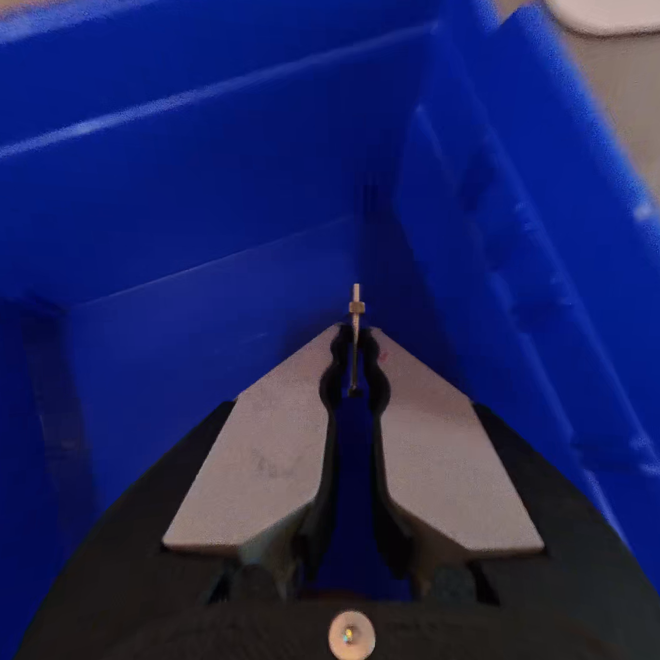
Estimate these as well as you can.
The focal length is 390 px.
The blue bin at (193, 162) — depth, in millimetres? 143 millimetres
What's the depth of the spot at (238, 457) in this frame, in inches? 3.1 inches
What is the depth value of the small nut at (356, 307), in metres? 0.145 metres
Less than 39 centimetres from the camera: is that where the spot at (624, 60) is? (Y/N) Y
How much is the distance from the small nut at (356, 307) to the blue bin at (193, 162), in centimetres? 7.5 centimetres
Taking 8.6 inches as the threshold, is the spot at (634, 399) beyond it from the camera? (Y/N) N
